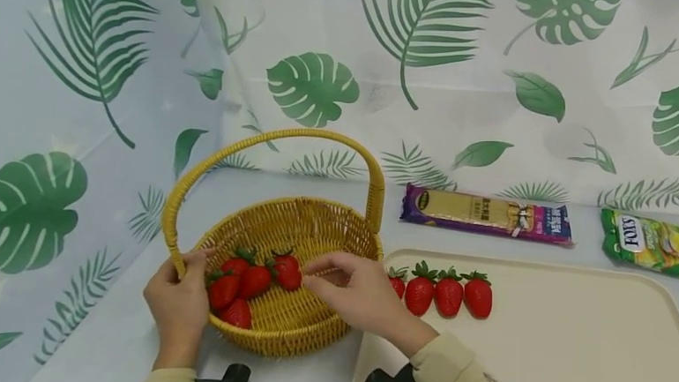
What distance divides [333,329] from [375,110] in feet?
1.264

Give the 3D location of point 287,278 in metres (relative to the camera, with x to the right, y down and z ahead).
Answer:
(-0.072, 0.137, 0.622)

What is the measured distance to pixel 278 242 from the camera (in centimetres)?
69.1

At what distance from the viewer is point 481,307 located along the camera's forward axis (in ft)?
1.870

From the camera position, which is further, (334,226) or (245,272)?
(334,226)

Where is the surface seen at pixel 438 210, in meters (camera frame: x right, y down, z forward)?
(0.171, 0.038, 0.724)

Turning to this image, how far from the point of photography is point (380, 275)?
0.462 m

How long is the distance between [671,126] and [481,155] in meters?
0.288

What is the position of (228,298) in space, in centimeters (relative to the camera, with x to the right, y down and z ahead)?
(-13.9, 15.0, 56.7)

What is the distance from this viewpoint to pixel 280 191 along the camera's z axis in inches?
35.03

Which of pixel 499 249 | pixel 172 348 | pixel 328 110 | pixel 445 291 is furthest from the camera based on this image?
pixel 328 110

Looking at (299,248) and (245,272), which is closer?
(245,272)

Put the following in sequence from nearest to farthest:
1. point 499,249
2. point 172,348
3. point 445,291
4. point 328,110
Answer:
point 172,348
point 445,291
point 499,249
point 328,110

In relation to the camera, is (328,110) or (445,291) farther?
(328,110)

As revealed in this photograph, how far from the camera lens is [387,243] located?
27.00 inches

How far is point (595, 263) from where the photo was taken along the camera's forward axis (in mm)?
622

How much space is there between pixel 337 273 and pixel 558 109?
0.425 m

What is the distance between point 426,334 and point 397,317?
3.6 cm

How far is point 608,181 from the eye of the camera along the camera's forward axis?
68.9cm

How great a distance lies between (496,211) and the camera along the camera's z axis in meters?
0.713

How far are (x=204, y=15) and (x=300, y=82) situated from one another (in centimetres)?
16.2

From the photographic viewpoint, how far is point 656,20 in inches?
19.18

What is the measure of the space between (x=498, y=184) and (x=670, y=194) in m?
0.293
